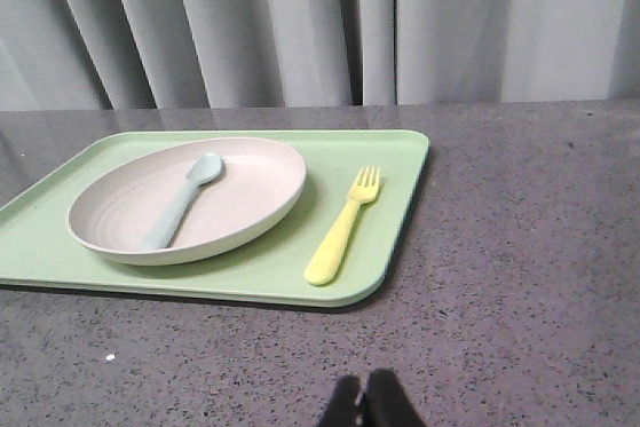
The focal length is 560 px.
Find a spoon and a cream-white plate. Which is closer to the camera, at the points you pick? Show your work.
Spoon: at (207, 168), depth: about 54.3 cm
Cream-white plate: at (112, 214), depth: about 49.2 cm
Comparison: 49.2 < 54.3
Closer: cream-white plate
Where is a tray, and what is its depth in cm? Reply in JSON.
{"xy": [41, 257], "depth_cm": 46.9}
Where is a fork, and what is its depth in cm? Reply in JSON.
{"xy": [322, 269], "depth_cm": 39.4}
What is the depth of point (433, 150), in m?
0.552
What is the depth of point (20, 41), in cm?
75.1
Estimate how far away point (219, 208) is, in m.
0.491
